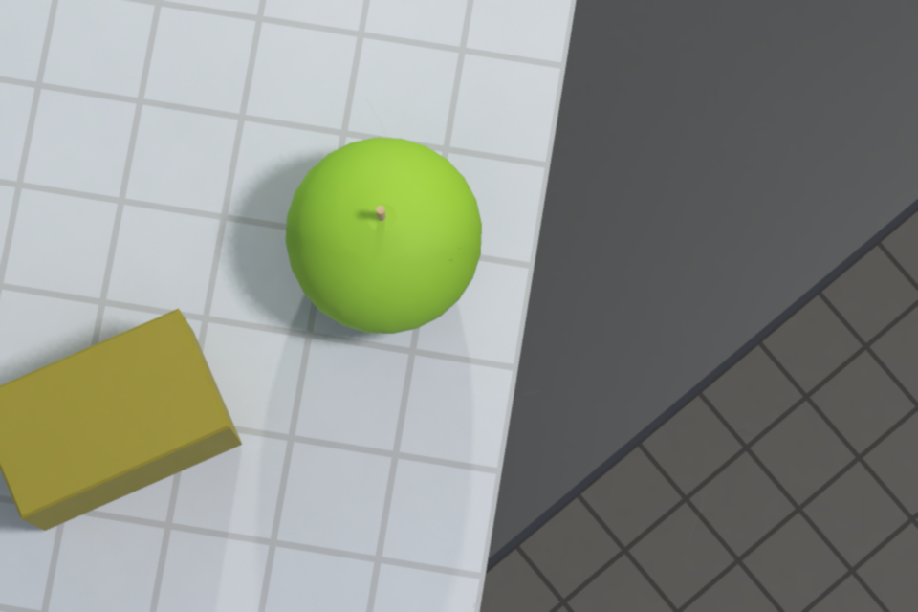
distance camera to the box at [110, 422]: 0.731 metres
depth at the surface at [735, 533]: 1.628 metres
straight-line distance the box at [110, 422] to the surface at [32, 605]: 0.075 metres
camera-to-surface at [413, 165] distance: 0.739 metres
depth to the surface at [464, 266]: 0.744 metres
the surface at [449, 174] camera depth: 0.746 metres
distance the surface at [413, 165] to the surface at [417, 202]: 0.012 metres
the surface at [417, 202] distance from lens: 0.734 metres
